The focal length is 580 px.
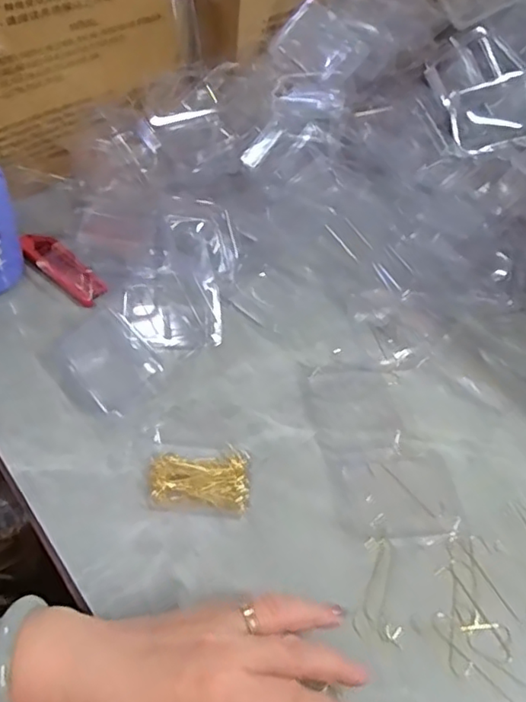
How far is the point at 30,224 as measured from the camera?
0.61 m

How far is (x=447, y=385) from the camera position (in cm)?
53.0

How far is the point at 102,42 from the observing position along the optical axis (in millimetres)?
567

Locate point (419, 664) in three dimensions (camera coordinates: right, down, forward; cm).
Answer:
(9.4, 18.9, 39.5)

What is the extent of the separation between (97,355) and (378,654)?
299mm

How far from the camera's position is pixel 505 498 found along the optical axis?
1.544ft

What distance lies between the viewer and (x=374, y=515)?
0.45 meters

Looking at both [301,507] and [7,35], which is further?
[7,35]

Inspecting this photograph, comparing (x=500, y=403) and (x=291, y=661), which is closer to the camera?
(x=291, y=661)

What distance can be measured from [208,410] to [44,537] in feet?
0.49

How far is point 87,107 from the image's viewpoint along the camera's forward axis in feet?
1.98

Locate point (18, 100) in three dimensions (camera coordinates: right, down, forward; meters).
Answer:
(-0.245, -0.250, 0.544)

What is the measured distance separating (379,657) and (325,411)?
17.4 cm

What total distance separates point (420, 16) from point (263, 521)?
21.92 inches

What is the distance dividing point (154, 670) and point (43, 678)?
0.178ft

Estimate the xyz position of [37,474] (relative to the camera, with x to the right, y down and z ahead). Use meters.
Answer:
(-0.167, 0.089, 0.437)

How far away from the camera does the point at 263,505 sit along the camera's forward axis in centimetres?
44.3

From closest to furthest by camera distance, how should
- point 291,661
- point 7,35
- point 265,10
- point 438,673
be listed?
point 291,661 → point 438,673 → point 7,35 → point 265,10

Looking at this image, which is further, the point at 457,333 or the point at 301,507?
the point at 457,333

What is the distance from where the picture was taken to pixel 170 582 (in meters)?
0.40

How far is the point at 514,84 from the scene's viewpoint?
2.053 ft

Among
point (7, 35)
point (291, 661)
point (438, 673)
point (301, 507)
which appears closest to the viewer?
point (291, 661)

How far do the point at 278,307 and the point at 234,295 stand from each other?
45mm
